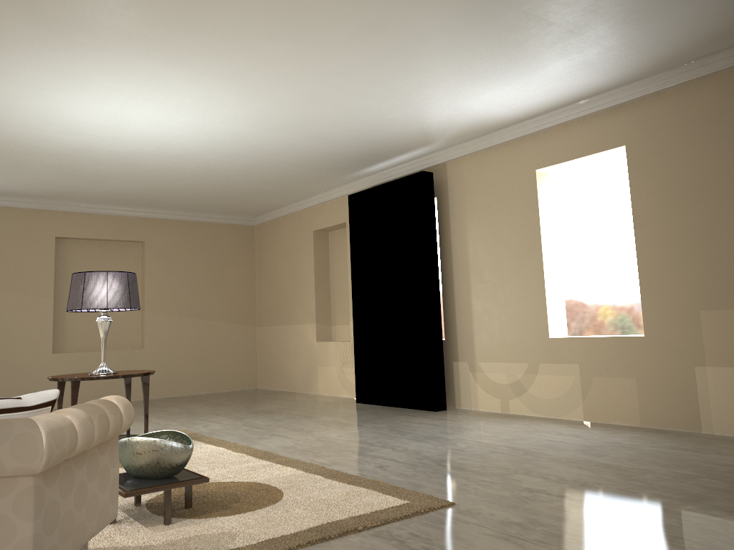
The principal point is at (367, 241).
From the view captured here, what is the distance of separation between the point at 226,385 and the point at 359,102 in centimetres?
507

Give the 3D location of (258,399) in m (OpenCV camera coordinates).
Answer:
(-1.22, 1.78, 7.11)

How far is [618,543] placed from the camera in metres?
2.09

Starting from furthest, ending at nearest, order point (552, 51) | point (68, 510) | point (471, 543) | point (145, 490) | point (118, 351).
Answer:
point (118, 351) → point (552, 51) → point (145, 490) → point (471, 543) → point (68, 510)

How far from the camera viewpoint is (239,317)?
8.60 meters

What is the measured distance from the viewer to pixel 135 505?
8.98 ft

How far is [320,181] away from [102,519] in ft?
17.3

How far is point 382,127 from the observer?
521 cm

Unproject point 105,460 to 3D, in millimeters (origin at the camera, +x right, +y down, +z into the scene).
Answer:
(-805, 676, 1950)

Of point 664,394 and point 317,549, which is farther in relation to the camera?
point 664,394

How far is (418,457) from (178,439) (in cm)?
146

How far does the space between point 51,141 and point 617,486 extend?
481 centimetres

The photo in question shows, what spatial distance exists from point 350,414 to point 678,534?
12.0 ft

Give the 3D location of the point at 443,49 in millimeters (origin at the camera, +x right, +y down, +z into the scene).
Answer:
(454, -1143, 3778)

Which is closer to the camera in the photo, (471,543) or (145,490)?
(471,543)

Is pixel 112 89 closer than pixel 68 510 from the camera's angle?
No

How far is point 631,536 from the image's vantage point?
84.4 inches

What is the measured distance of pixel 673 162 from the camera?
421 cm

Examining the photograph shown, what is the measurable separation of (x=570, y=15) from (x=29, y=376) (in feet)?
21.6

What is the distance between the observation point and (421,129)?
531cm

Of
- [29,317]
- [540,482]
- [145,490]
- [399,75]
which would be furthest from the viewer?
[29,317]

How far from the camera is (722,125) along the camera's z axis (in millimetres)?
3969

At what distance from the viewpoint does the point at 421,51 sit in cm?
380
